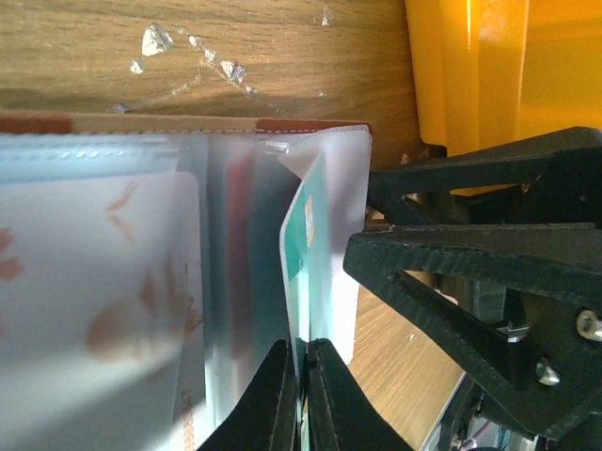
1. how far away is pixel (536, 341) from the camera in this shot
The range from the camera to pixel (536, 341) is 4.1 in.
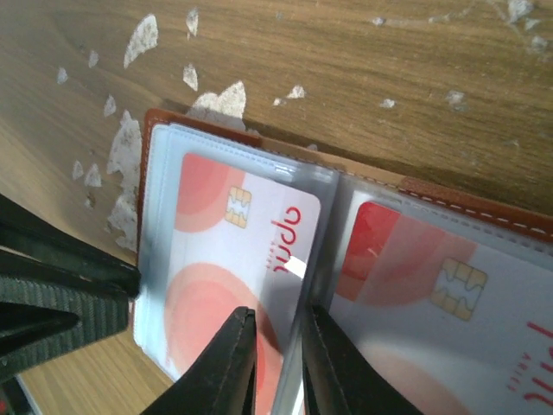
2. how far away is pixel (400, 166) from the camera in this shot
The range from the camera to pixel (400, 166) is 3.3 in.
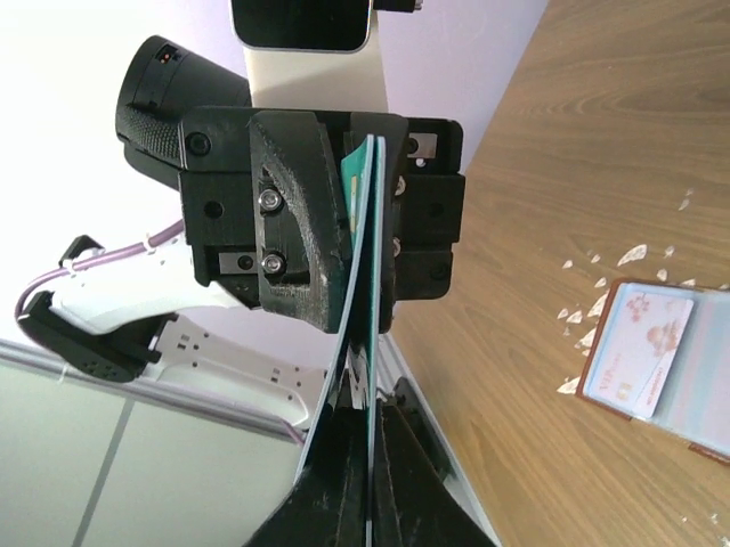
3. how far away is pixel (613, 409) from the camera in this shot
The range from the camera to pixel (613, 409) is 13.2 in.
